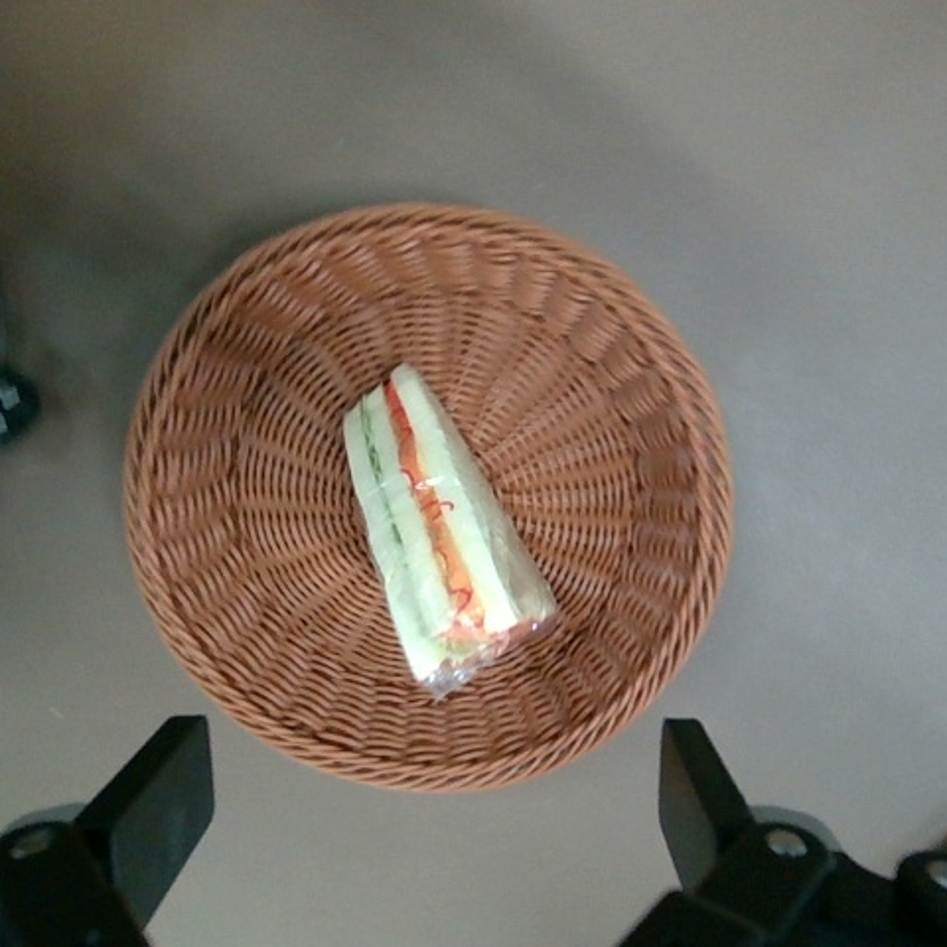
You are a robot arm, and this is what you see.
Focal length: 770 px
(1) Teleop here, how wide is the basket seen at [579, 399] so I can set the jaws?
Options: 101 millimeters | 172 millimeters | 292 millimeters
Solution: 292 millimeters
